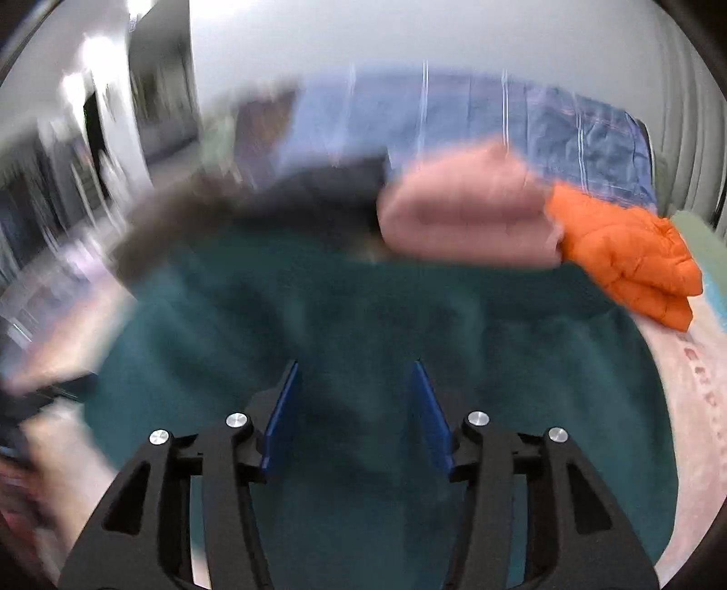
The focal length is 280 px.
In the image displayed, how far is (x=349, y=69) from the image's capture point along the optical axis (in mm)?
858

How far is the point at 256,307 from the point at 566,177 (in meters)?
1.00

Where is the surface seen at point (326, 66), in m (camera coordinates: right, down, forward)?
(-0.157, -0.987, 0.881)

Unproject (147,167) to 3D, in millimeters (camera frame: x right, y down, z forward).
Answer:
(-2262, -1370, 2036)

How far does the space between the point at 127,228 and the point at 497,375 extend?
1.581 feet

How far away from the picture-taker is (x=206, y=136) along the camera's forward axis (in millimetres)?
1144

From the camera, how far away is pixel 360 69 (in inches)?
33.33

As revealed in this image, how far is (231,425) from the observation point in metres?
0.07

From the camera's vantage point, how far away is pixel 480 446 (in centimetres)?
6.4

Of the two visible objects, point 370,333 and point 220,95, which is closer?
point 370,333

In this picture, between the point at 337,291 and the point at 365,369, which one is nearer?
the point at 365,369

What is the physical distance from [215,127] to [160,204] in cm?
122.0

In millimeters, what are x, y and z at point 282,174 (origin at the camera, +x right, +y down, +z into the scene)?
(-115, -177, 362)

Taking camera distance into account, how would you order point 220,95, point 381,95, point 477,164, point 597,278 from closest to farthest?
1. point 597,278
2. point 477,164
3. point 381,95
4. point 220,95

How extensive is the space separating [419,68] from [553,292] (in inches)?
41.65

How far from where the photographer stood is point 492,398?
0.12 metres

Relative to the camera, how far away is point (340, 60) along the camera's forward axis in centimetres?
86.1

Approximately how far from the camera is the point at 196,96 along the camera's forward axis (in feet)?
4.07

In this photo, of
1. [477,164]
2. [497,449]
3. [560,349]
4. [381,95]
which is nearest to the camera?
[497,449]

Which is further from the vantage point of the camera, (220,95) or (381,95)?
(220,95)

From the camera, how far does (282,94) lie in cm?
95.9

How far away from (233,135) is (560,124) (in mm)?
1404

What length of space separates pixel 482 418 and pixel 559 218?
317mm
